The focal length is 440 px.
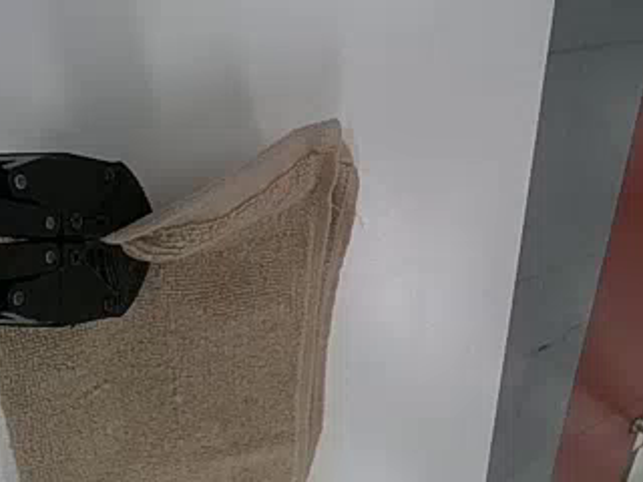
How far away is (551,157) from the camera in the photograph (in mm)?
1570

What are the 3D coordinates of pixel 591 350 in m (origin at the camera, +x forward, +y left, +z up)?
(2.235, -1.346, -0.547)

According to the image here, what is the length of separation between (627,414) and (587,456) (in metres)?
0.362

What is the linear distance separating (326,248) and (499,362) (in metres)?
0.231

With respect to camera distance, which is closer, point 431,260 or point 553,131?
point 431,260

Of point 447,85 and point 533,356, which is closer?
point 447,85

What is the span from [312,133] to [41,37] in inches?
4.46

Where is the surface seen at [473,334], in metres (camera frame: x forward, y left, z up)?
(0.348, -0.118, -0.073)

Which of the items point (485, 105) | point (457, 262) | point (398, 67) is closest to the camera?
point (398, 67)

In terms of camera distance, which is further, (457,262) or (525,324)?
(525,324)

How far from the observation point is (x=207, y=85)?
0.627 ft

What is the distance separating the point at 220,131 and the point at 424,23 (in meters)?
0.123

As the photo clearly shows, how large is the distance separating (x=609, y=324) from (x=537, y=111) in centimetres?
237.6

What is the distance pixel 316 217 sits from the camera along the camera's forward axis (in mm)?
226

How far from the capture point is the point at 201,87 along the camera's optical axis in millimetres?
190

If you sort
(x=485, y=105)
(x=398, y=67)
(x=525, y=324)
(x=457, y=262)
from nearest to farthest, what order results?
(x=398, y=67) → (x=485, y=105) → (x=457, y=262) → (x=525, y=324)

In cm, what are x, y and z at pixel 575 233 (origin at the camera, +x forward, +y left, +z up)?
(180.5, -102.3, 2.9)

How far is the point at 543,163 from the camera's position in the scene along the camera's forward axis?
156.5cm

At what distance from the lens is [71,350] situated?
0.646 feet

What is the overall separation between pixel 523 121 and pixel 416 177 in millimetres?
87

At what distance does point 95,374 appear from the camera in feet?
0.677

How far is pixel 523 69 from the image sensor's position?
0.893ft

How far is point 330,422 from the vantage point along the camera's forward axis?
0.309 metres
